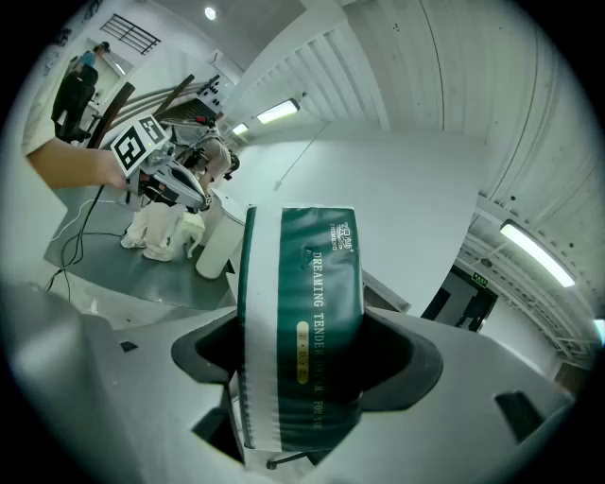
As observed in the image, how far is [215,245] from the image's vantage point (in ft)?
4.528

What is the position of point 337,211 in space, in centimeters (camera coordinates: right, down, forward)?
(2.7, -2.1, 10.7)

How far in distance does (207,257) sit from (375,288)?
5.215 ft

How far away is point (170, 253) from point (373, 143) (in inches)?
97.22

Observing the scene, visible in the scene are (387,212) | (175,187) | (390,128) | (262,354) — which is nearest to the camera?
(262,354)

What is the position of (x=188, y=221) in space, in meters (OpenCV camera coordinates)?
(-1.236, -0.190, 1.314)

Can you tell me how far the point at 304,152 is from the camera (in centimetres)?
190.0

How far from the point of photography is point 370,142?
4.206 feet

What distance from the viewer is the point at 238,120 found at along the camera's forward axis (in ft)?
11.194

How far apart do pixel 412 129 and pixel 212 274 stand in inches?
104.56

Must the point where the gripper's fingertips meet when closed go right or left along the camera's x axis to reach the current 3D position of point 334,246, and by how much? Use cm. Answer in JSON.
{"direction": "right", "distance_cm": 3.0}

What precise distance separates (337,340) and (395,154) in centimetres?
154.0

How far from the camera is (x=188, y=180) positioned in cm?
23.3

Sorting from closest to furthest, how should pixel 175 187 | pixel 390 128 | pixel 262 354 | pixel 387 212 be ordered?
1. pixel 262 354
2. pixel 175 187
3. pixel 387 212
4. pixel 390 128

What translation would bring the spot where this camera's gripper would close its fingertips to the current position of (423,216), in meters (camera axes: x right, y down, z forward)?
(0.830, -0.210, 0.687)

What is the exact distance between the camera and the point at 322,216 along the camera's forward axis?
0.104m

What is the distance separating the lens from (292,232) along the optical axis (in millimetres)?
103

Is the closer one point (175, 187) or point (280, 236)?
point (280, 236)

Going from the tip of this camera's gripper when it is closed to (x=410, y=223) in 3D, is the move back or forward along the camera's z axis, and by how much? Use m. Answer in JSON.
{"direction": "forward", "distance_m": 0.723}

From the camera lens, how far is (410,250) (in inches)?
30.74

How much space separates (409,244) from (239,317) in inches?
40.35

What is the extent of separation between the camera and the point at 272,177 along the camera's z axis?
7.059 ft

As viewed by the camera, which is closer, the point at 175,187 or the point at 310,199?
the point at 175,187

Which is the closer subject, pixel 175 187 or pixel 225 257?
pixel 175 187

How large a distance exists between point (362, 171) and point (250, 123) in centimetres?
390.3

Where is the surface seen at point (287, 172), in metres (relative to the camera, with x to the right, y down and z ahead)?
(-0.202, -0.961, 1.942)

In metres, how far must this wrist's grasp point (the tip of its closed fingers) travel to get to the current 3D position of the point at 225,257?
1.641
